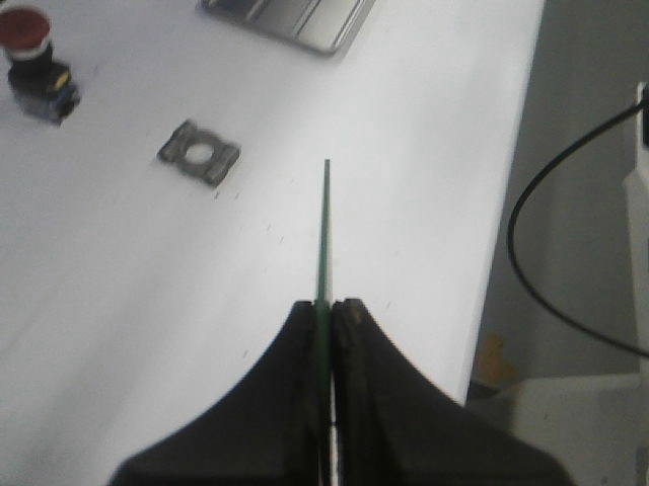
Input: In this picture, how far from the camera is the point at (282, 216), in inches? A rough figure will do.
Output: Roughly 15 inches from the viewpoint.
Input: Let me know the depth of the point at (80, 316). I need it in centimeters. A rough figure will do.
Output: Somewhere near 32 centimeters.
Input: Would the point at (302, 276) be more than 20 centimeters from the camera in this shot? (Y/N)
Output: Y
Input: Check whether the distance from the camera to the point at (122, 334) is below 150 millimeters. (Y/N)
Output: N
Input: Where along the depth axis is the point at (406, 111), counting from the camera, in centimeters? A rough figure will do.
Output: Roughly 45 centimeters from the viewpoint.
